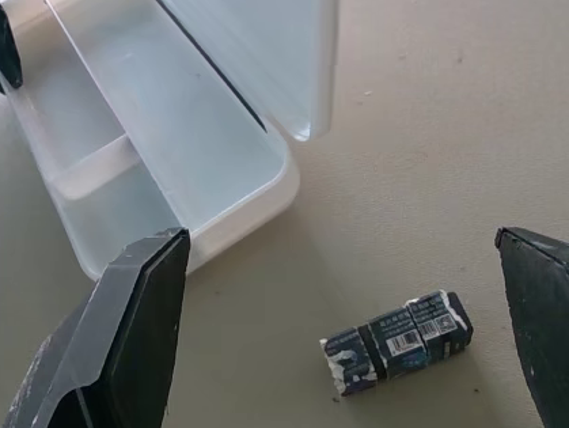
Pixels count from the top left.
the spot at (x=124, y=265) depth estimate (millimetres): 99
viewer distance to the spot at (x=352, y=174) (millimetres): 217
farther target (the spot at (x=410, y=38), the spot at (x=11, y=303)): spot at (x=410, y=38)
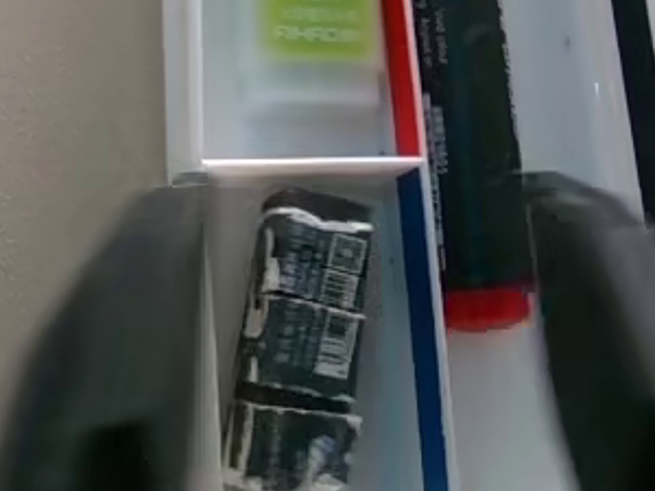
the spot at (x=356, y=363) depth estimate (millimetres): 130
viewer distance to the spot at (x=260, y=162) (millimetres): 132
farther target (the spot at (x=540, y=1), the spot at (x=22, y=219)): spot at (x=540, y=1)
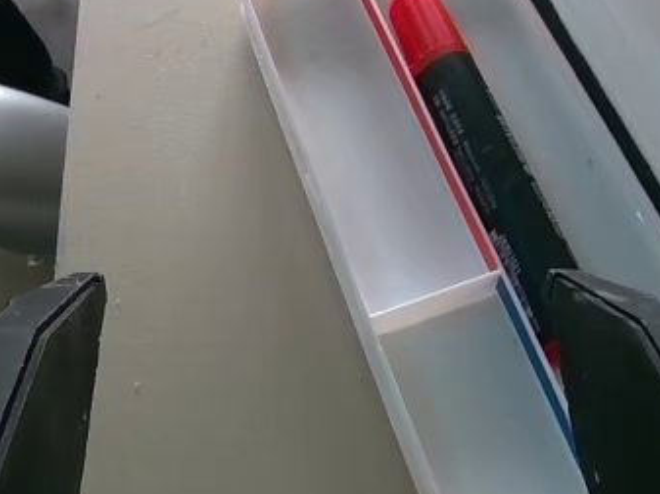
the spot at (x=145, y=410) depth estimate (millimetres): 207
viewer distance to the spot at (x=541, y=398) (millimetres): 199
farther target (the spot at (x=465, y=430), the spot at (x=69, y=349)): spot at (x=465, y=430)
